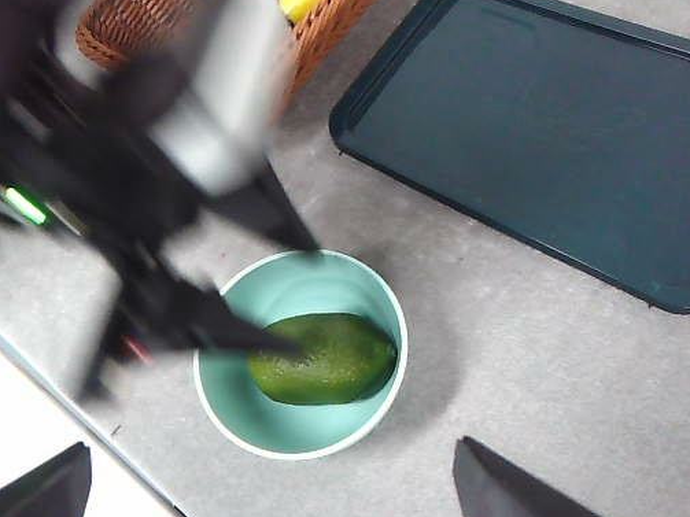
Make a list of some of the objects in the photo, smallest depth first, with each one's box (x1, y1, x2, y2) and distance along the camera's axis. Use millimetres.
1. green avocado: [247, 313, 396, 405]; 331 mm
2. mint green bowl: [195, 251, 407, 459]; 377 mm

